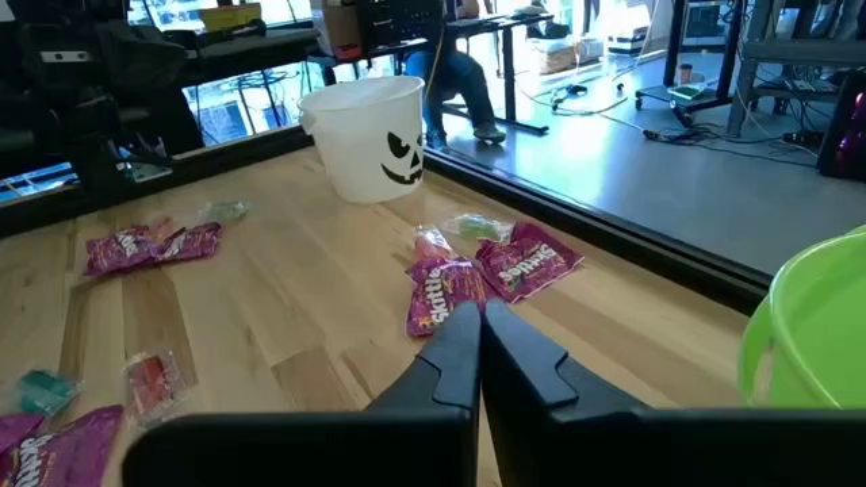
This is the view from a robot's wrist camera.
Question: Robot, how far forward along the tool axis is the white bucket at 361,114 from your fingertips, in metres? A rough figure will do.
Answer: About 0.37 metres

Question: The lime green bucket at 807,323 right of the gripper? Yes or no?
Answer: Yes

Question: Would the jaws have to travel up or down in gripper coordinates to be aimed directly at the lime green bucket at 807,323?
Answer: Down

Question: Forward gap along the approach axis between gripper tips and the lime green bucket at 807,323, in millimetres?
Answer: About 49 millimetres

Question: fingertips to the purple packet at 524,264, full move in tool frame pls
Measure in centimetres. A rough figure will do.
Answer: Right by 6 centimetres, then down by 9 centimetres, then forward by 24 centimetres

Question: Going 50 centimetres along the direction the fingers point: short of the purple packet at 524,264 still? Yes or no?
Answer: No

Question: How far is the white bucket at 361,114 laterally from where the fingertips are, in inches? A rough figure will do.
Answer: Left by 4 inches

